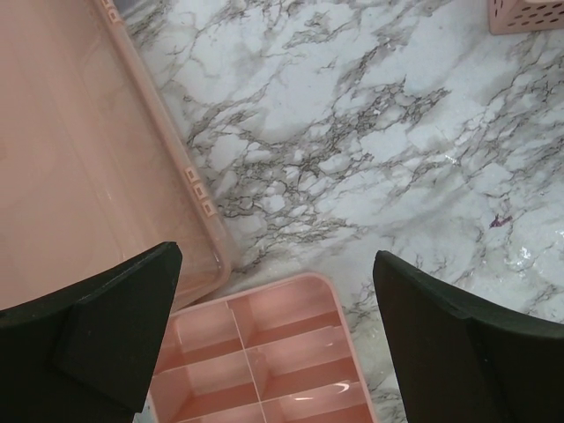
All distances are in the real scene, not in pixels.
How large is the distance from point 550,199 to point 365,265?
228 mm

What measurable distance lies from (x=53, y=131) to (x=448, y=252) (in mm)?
425

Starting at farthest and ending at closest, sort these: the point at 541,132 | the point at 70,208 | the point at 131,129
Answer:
the point at 541,132, the point at 131,129, the point at 70,208

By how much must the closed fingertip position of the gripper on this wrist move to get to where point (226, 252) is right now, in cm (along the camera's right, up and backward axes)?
(-5.1, -1.8, -19.8)

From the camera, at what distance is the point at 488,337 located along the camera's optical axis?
2.48 inches

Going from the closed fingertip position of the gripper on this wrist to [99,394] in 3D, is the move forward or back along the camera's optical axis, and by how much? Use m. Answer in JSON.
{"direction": "back", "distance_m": 0.060}

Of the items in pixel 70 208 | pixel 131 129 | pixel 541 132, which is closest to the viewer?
pixel 70 208

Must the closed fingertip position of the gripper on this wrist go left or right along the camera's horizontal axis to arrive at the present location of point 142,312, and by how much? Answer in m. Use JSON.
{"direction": "left", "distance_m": 0.041}

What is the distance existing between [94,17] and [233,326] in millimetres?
382

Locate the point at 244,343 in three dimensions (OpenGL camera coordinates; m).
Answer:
(-0.045, -0.144, -0.388)

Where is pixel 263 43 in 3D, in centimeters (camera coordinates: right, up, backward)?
(-2.8, 23.2, -46.4)

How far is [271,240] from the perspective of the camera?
0.451 meters

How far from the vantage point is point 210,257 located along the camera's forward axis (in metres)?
0.331

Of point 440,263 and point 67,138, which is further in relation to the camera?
point 440,263

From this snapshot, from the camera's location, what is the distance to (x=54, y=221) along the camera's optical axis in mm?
273

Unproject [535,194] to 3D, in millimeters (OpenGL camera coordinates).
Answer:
(296, 25, -403)

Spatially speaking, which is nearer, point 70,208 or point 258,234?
point 70,208

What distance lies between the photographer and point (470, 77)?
1.377 feet

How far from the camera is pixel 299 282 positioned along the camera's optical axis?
431 millimetres

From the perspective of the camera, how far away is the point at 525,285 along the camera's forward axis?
401 mm

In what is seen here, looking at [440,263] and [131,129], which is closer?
[131,129]

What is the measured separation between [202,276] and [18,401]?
0.255 meters

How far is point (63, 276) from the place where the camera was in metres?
0.271

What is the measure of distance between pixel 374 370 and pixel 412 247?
0.523 feet

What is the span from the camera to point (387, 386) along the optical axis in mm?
421

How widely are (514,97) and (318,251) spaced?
301 millimetres

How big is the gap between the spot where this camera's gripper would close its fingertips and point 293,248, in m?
0.298
